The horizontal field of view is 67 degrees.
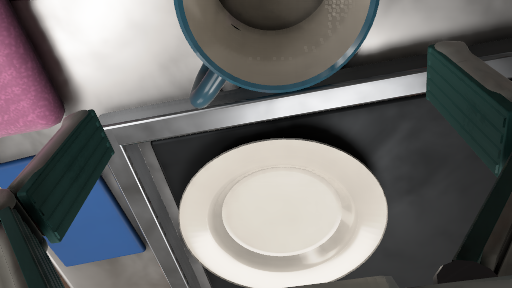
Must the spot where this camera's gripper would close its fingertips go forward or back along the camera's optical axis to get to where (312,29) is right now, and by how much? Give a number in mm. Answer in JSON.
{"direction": "forward", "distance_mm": 63}

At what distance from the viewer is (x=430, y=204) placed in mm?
344

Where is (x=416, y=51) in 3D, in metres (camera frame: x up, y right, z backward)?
(0.065, 0.113, -0.273)

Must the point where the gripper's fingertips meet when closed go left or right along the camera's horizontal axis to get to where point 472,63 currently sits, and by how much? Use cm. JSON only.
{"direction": "right", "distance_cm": 7.4}

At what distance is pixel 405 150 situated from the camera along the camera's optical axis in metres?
0.313

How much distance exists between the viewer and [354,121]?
0.299 meters

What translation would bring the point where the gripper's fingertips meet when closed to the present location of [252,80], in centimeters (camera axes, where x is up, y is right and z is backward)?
(1.3, -0.3, -2.1)

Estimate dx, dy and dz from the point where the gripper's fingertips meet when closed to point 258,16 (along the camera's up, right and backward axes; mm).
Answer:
(66, 1, -83)

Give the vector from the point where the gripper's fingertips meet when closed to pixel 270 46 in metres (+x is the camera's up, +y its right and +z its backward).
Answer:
(0.041, 0.008, -0.064)

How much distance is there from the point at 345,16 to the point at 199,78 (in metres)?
0.092

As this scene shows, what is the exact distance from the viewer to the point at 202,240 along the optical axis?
0.349 m

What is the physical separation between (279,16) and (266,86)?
8.6 cm

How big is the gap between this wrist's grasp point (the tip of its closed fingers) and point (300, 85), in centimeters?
2.9

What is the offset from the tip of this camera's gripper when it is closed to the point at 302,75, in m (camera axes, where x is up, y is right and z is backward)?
(0.016, 0.023, -0.022)

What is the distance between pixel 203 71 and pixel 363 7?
0.107m

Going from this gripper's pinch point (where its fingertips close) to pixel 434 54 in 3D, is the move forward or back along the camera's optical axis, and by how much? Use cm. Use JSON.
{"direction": "back", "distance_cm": 2.0}

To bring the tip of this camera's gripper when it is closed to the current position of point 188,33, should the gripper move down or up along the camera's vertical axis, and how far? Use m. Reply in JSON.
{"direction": "up", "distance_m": 0.032}

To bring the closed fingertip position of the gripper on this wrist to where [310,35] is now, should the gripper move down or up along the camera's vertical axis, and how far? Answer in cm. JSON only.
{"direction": "up", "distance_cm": 4.6}

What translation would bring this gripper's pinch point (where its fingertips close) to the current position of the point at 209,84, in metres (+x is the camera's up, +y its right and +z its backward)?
(0.013, -0.025, -0.030)

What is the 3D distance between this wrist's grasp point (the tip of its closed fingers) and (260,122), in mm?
130
